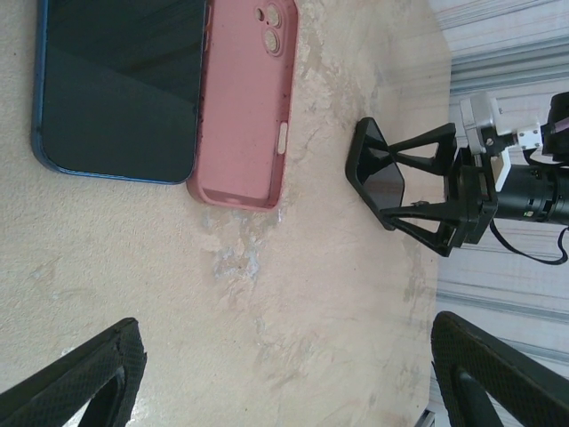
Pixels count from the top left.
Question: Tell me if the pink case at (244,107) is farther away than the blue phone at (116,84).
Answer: Yes

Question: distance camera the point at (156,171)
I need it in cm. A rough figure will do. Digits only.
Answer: 16

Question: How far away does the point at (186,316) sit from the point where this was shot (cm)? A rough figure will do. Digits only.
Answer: 19

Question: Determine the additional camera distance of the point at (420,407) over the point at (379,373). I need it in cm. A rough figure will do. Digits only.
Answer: 19

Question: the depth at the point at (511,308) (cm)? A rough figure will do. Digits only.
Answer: 67

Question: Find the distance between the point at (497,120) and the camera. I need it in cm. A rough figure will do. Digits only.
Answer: 29

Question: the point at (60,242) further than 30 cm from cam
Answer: No

